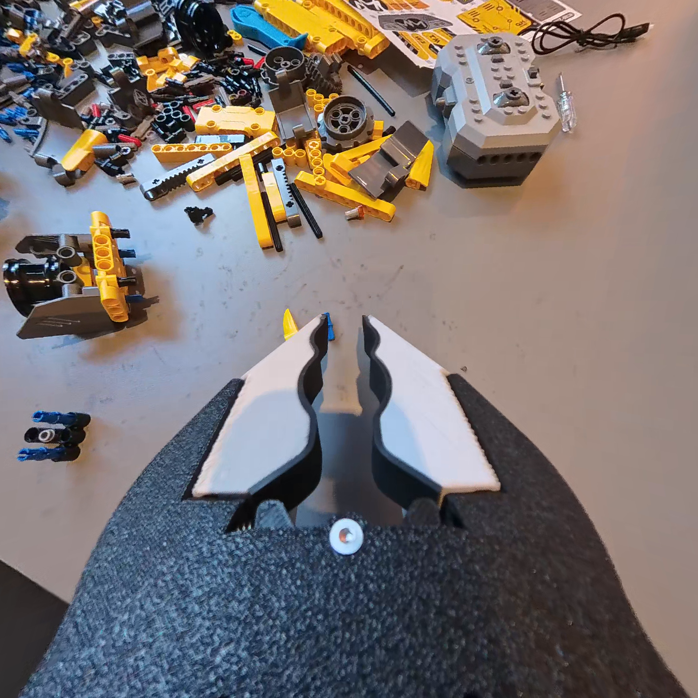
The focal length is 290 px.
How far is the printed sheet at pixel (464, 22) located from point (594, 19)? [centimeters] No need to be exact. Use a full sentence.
As the crow flies, the printed sheet at pixel (464, 22) to point (594, 19) is 12 cm.

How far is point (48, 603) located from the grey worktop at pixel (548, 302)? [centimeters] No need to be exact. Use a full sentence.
As the crow flies, point (48, 603) to the grey worktop at pixel (548, 302) is 29 cm.

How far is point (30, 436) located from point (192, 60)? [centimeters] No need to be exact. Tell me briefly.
As the crow flies, point (30, 436) to point (192, 60) is 29 cm.

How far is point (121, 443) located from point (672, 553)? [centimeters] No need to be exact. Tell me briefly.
As the crow flies, point (121, 443) to point (672, 553) is 27 cm.

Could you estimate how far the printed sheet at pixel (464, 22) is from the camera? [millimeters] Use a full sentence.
From where the picture was taken, the printed sheet at pixel (464, 22) is about 257 mm away.

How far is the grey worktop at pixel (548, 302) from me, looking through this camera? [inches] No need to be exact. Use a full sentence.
The distance between the lens and the grey worktop at pixel (548, 302) is 7 in.

